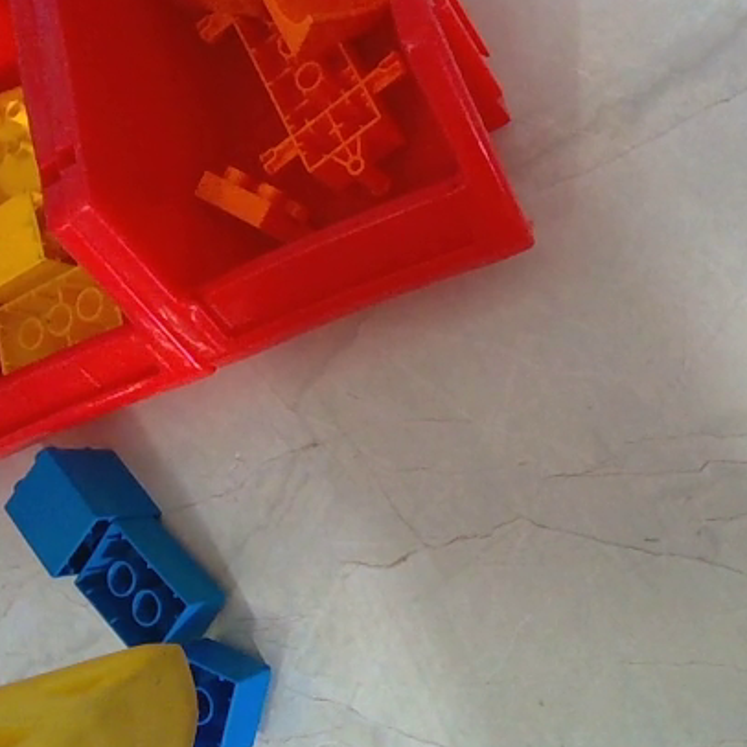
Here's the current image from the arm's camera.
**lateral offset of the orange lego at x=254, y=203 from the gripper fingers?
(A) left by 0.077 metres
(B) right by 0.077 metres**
(A)

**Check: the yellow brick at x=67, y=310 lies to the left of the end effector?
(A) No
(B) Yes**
(B)

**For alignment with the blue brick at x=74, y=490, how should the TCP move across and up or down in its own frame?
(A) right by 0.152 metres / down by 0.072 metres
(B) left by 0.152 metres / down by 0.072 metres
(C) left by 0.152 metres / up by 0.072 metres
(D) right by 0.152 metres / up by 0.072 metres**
(B)

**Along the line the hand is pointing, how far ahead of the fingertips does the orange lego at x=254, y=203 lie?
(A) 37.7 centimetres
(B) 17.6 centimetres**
(B)

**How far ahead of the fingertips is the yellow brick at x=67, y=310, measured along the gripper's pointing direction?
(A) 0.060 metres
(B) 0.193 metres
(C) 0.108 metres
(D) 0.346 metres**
(B)

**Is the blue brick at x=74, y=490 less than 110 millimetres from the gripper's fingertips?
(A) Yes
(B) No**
(B)

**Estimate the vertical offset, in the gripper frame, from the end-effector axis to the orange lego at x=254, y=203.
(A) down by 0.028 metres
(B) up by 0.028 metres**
(B)

